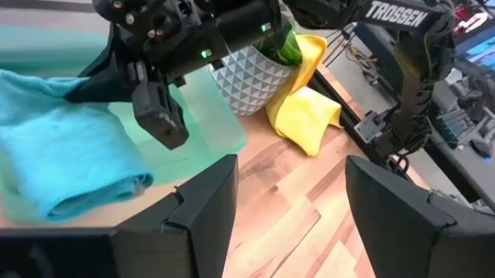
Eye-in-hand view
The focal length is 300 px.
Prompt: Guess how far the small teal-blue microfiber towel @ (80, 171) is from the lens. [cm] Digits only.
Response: 24.8

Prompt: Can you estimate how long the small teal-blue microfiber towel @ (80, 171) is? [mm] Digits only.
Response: 125

